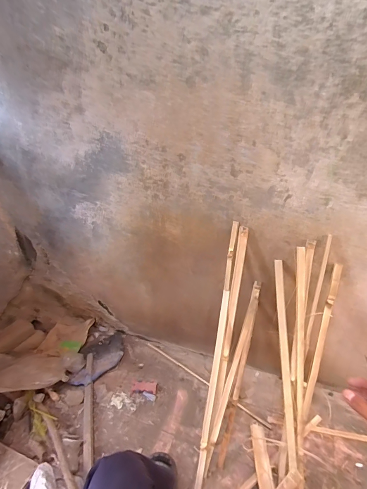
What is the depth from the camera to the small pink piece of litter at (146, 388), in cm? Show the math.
Edges: (132, 385), (157, 389)
Actual span across the line of sight ≈ 10.1 cm
Span in pixels = √((157 − 132)² + (389 − 385)²) = 25 px
Focal length ≈ 280 px
Distance = focal length × actual span / span in pixels = 280 × 10.1 / 25 = 113.1 cm
